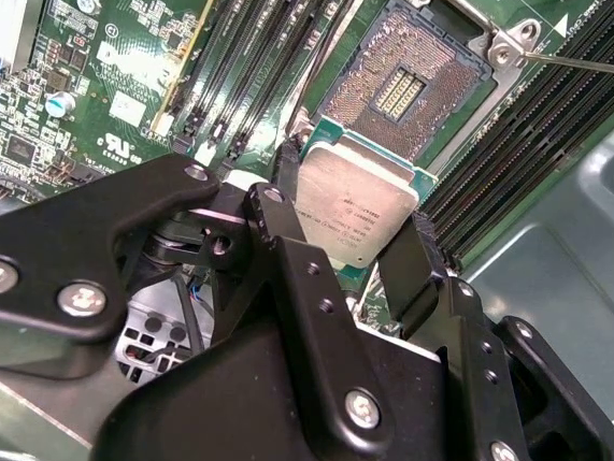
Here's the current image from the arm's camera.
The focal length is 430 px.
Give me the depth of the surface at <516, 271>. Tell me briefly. 20 cm from the camera.
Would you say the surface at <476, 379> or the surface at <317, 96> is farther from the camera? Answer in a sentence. The surface at <317, 96> lies farther out.
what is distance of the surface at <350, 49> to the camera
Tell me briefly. 17 cm, roughly.
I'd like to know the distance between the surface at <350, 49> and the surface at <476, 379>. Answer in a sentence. My estimate is 13 cm.
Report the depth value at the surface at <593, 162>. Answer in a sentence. The camera is 19 cm from the surface at <593, 162>.
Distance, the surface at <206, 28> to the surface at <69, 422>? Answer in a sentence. My estimate is 15 cm.
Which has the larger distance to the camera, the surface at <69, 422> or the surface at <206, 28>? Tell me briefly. The surface at <206, 28>.
